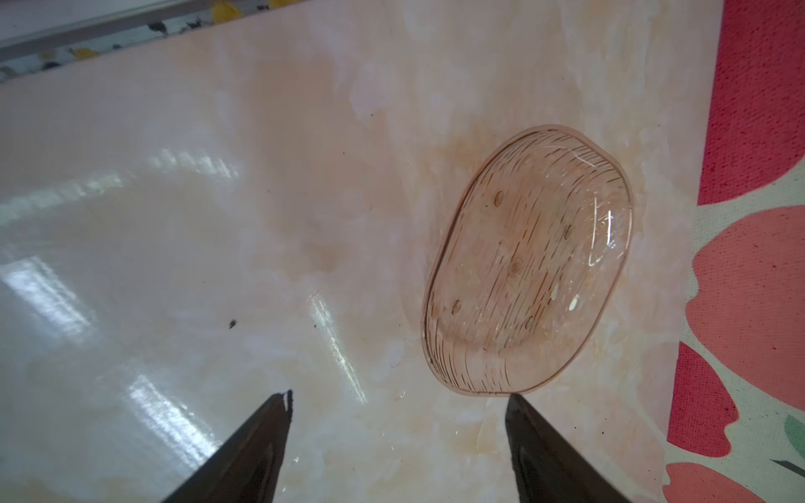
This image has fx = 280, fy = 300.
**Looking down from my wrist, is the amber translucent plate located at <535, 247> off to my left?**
No.

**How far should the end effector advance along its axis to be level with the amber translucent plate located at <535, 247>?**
9.7 cm.

